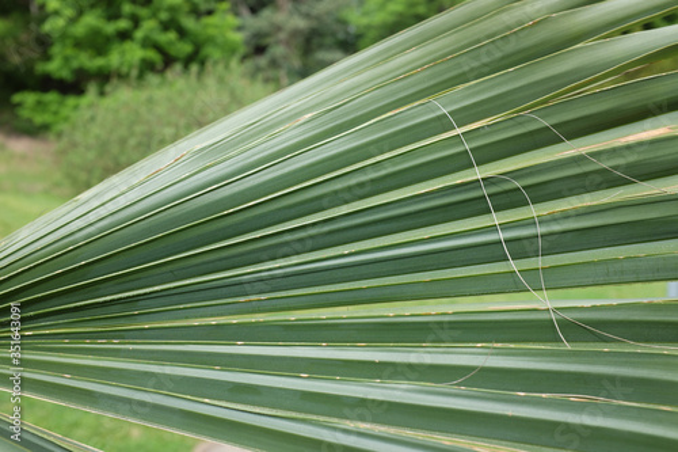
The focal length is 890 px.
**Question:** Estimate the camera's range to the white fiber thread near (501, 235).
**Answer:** 63.7 centimetres

